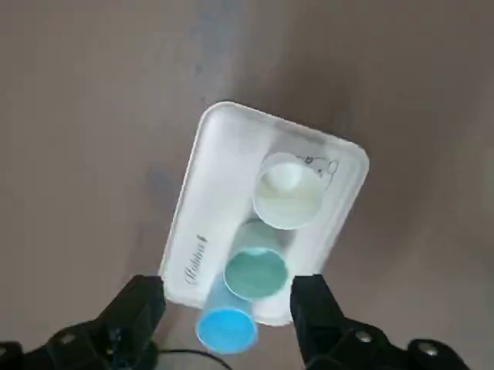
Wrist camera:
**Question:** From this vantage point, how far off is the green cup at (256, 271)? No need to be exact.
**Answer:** 40 cm

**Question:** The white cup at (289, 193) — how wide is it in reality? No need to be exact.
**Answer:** 8 cm

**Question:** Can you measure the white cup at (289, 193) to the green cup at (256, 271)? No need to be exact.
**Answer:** 11 cm

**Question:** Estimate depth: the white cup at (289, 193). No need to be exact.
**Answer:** 40 cm

